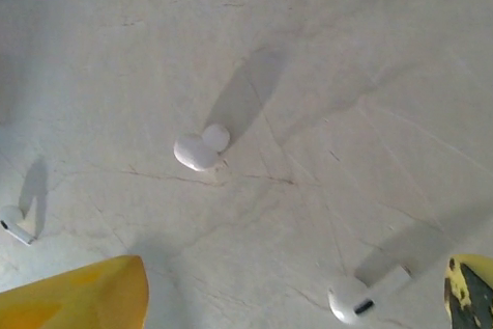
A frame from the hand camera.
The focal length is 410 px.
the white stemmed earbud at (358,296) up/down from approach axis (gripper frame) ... Down: 57 mm
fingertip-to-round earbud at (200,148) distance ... 100 mm
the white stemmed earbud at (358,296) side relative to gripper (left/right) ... Right
